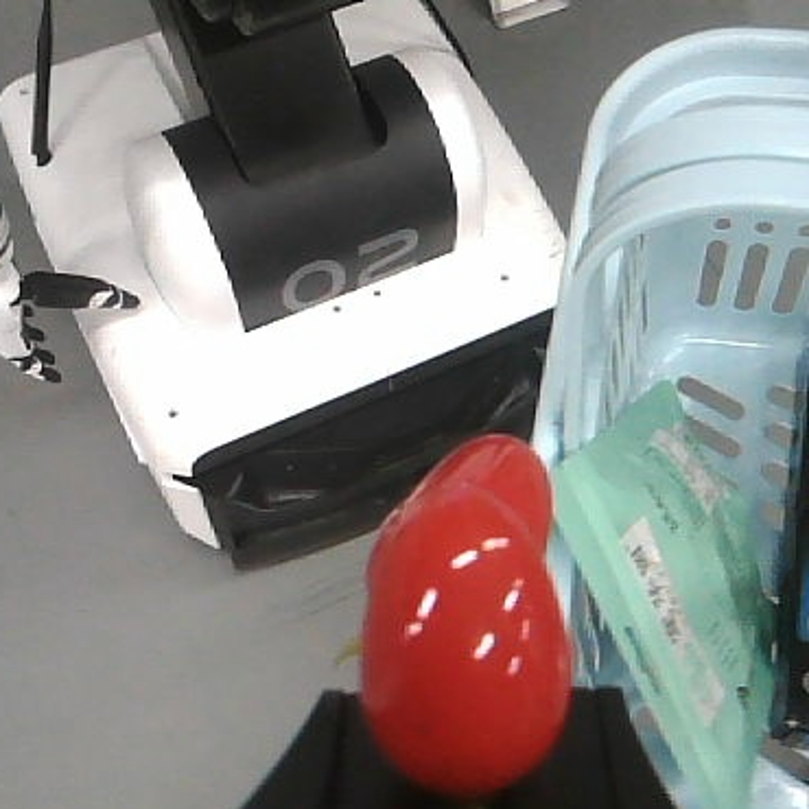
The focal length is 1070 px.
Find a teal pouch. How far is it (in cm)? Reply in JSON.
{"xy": [661, 541], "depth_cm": 34.1}
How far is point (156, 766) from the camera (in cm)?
108.9
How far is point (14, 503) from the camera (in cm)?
118.6
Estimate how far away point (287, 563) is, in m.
1.163
